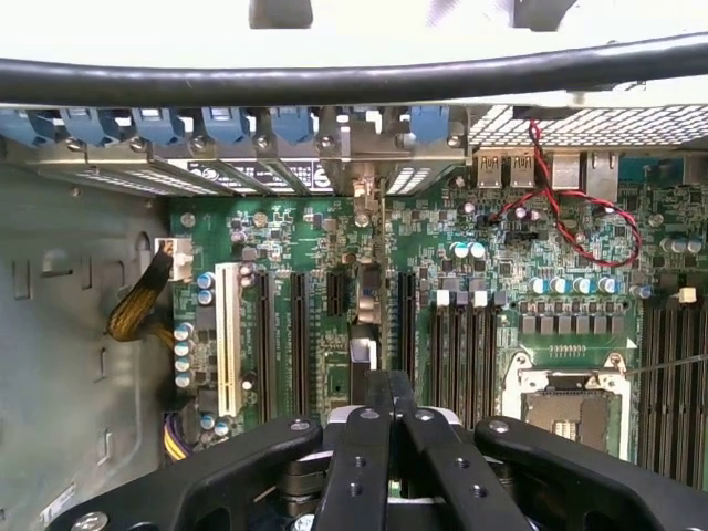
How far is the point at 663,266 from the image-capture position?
0.250m

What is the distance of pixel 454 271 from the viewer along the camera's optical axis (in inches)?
9.87

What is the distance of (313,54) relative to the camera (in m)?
0.095

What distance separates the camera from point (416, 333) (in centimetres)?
25.3

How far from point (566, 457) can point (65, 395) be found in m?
0.179

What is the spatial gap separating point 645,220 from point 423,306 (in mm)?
138

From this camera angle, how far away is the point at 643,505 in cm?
7.5

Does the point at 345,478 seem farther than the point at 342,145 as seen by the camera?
No

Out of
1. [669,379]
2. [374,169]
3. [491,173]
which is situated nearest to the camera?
[374,169]

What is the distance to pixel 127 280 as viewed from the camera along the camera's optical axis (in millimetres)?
219

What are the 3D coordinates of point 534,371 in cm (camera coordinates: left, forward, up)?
(-10.5, 25.1, -5.8)

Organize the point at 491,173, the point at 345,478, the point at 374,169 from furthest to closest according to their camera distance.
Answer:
the point at 491,173, the point at 374,169, the point at 345,478

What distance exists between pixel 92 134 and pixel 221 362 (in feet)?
0.480

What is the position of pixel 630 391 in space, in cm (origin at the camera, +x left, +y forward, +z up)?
(-16.3, 25.4, -7.1)

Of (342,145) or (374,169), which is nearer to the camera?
(342,145)

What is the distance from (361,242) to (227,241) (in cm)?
7.7

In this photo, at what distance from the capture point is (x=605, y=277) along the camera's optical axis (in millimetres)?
249

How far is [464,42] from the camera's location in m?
0.096

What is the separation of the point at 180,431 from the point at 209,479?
0.544 ft

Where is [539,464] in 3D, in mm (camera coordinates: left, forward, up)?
(-41, 95, -43)

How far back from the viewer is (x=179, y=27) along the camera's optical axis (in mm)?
258

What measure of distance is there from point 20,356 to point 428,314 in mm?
189
